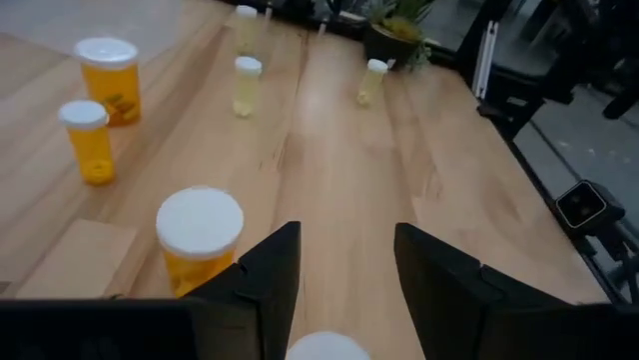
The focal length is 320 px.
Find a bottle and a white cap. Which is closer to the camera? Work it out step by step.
Bottle: pixel (83, 116), depth ≈ 20.8 cm
White cap: pixel (201, 216), depth ≈ 17.2 cm
Depths: 17.2 < 20.8
Answer: white cap
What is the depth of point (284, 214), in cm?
26.5
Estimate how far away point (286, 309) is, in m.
0.084
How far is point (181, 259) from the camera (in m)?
0.161
